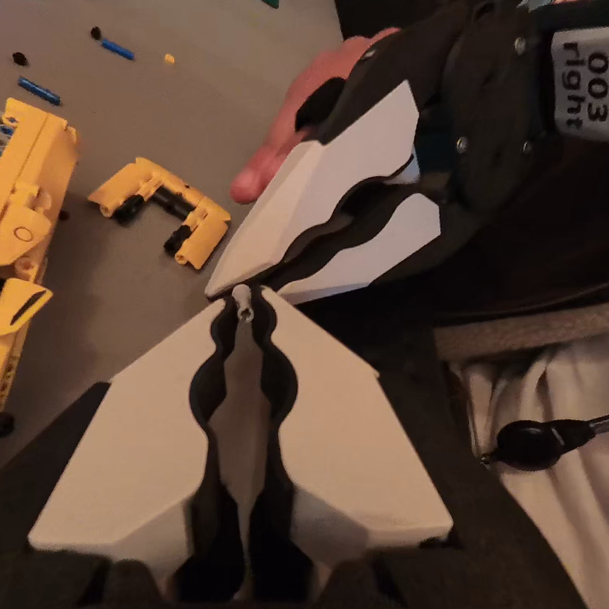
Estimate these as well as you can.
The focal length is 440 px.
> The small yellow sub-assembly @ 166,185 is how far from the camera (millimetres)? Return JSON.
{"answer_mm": 267}
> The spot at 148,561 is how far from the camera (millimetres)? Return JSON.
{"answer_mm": 60}
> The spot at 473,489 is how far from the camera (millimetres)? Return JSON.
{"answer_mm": 74}
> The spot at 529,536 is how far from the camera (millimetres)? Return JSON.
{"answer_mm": 67}
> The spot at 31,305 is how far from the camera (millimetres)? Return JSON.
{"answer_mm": 135}
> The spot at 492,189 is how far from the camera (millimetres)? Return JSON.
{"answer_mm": 200}
